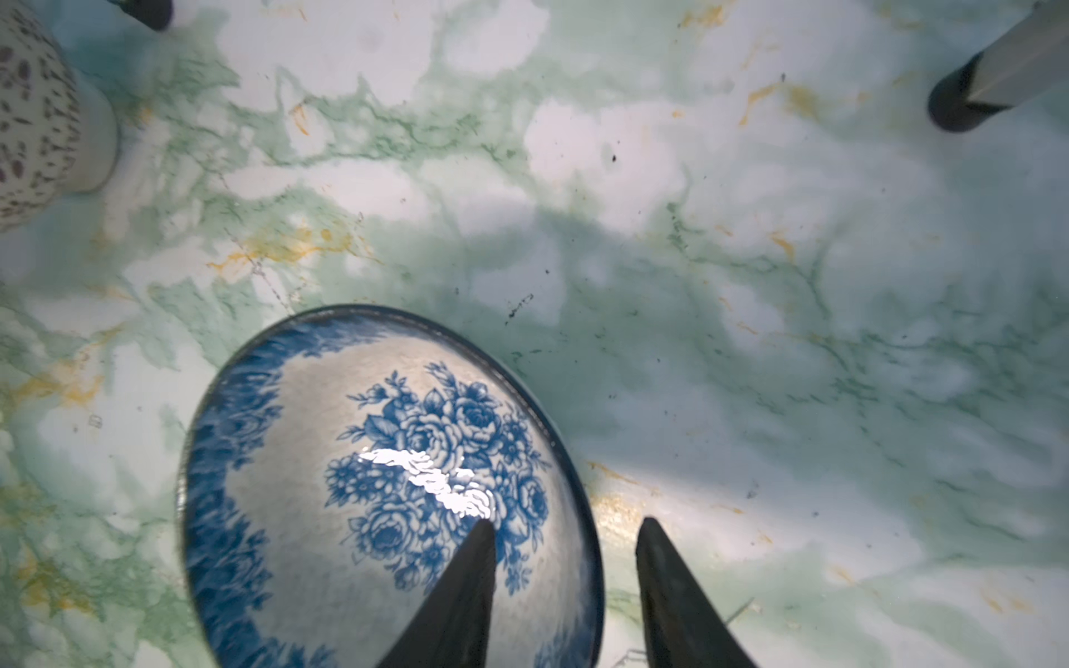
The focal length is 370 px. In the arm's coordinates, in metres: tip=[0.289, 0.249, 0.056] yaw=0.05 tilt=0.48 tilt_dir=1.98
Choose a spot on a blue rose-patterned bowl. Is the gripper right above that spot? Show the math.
Blue rose-patterned bowl: at (369, 437)
Spot straight below the gripper: (578, 470)
Gap right in the picture ≈ -0.073 m
Gap up in the picture ≈ 0.013 m
Picture right, in the arm's axes = (cos(yaw), sin(yaw)) = (cos(0.05), sin(0.05)) = (0.999, 0.050)
Picture up, in the arm's axes = (-sin(yaw), cos(yaw)) = (-0.050, 0.999)
Move = gap right × picture right + gap up × picture up = -0.073 × (0.999, 0.050) + 0.013 × (-0.050, 0.999) = (-0.074, 0.009) m
New position = tip + move = (0.289, 0.249) + (-0.074, 0.009) = (0.215, 0.258) m
Length of the move = √((-0.074)² + 0.009²) = 0.075 m
Lined up (within 0.02 m)? 0.075 ≥ 0.02, so no
